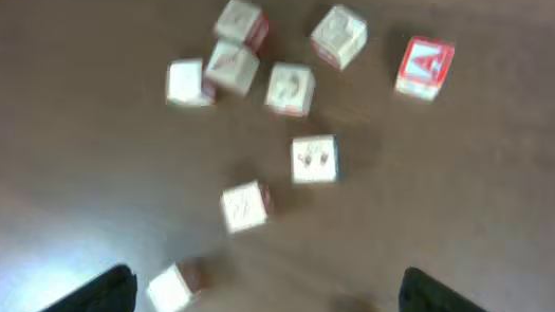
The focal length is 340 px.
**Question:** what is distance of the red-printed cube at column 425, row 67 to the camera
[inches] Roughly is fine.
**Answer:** 10 in

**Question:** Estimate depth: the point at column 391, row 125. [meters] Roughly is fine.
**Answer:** 0.28 m

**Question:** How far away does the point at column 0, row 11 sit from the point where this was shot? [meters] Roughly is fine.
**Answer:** 0.41 m

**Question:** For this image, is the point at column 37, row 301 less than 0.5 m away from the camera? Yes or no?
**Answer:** yes

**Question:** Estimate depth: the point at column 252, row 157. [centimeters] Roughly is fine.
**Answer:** 30 cm

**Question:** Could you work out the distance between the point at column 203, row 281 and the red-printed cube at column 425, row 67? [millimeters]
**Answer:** 249 mm

